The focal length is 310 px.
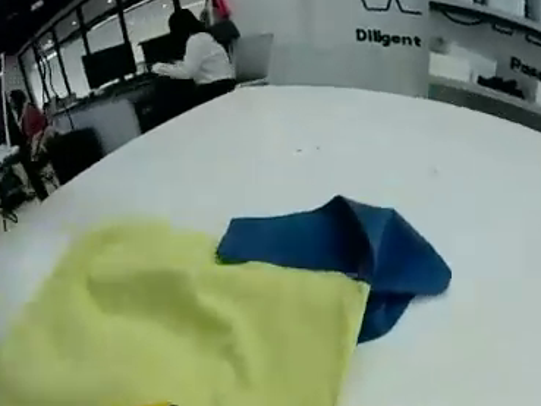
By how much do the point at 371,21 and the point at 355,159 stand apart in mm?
2315

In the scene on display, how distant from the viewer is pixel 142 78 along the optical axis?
7.874ft

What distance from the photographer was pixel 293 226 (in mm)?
346

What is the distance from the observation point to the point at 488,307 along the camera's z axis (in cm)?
22.7

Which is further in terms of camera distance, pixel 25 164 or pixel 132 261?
pixel 25 164

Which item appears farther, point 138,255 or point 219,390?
point 138,255

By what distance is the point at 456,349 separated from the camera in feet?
0.65

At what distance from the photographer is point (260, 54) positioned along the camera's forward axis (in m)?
2.15

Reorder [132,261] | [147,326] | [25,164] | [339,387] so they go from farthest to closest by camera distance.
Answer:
[25,164], [132,261], [147,326], [339,387]

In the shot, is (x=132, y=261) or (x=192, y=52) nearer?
(x=132, y=261)

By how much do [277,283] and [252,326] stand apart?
40 mm

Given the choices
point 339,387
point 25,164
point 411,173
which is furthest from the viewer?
point 25,164

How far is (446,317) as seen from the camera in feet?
0.74

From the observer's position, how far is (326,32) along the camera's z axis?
2355 millimetres

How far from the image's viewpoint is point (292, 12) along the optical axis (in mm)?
2159

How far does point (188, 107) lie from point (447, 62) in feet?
6.42

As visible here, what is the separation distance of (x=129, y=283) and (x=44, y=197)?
756 mm

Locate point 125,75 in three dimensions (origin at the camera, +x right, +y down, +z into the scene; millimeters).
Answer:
(-1386, -1340, 2656)

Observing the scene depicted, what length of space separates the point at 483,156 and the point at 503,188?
0.13 m

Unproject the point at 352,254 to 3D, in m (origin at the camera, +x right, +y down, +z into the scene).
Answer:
(0.079, 0.047, 0.287)

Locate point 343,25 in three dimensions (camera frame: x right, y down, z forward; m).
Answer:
(0.610, -1.534, 2.262)

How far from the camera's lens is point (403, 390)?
0.18 meters

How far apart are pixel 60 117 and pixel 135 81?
32.11 inches
